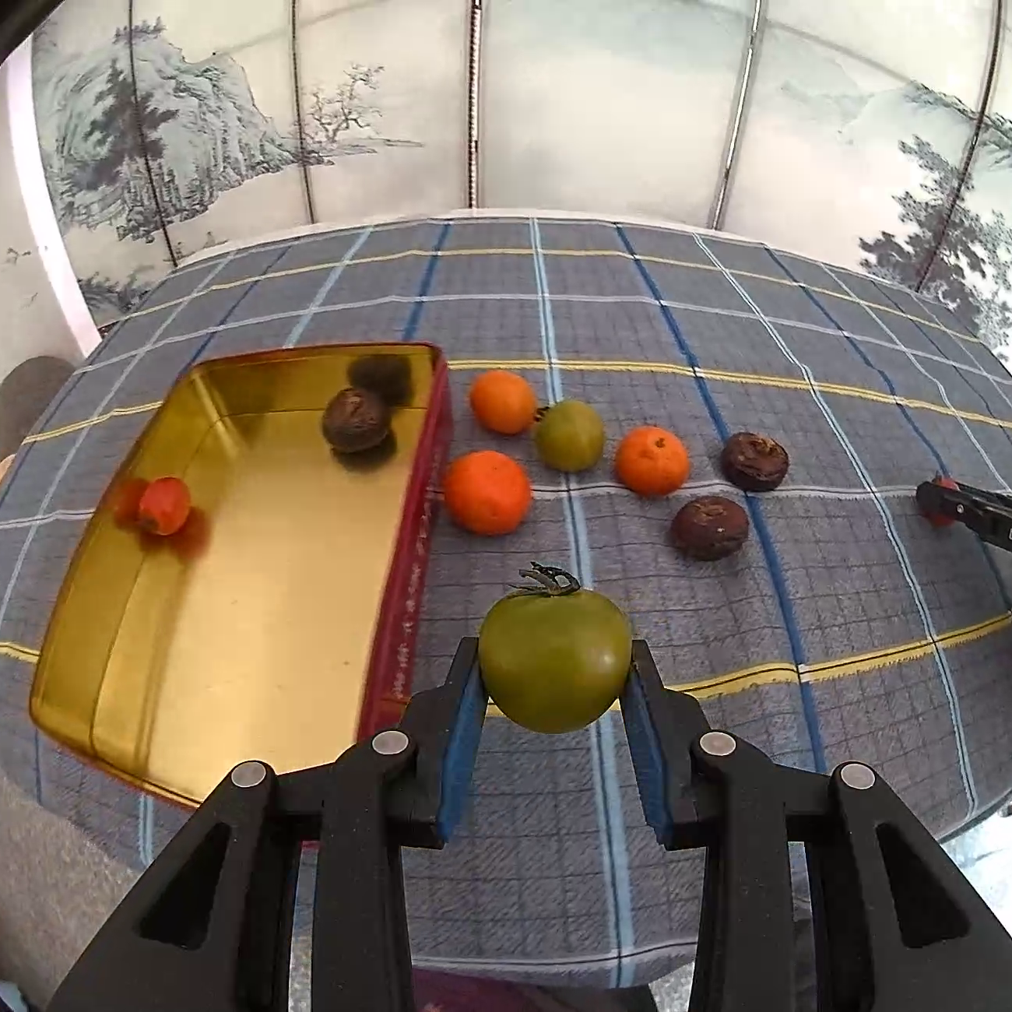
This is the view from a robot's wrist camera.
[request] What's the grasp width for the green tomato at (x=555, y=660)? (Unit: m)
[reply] roughly 0.035 m
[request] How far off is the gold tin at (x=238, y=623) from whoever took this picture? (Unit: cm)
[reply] Approximately 18.7 cm.
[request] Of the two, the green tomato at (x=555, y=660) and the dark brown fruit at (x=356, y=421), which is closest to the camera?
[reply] That's the green tomato.
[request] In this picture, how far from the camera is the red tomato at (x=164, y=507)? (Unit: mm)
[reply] Depth: 193 mm.
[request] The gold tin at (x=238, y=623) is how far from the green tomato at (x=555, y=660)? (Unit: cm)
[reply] It comes to 17.4 cm.
